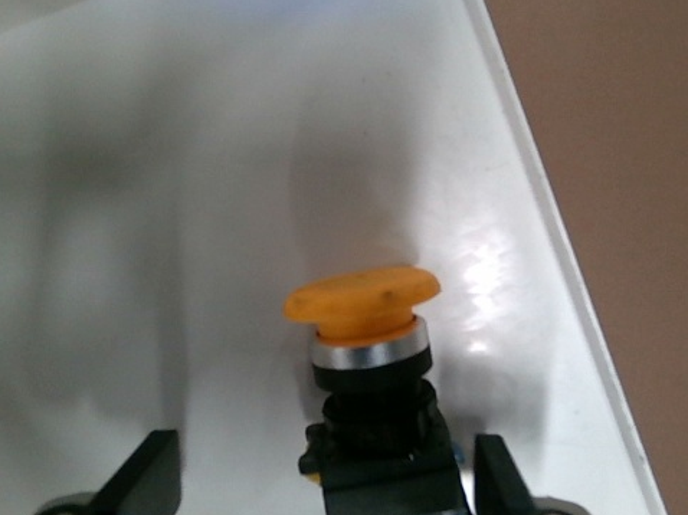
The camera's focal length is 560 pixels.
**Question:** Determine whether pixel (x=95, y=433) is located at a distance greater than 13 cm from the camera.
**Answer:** Yes

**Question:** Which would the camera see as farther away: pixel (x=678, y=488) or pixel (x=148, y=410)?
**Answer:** Pixel (x=678, y=488)

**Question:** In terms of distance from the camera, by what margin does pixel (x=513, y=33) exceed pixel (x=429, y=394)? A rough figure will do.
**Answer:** About 5 cm

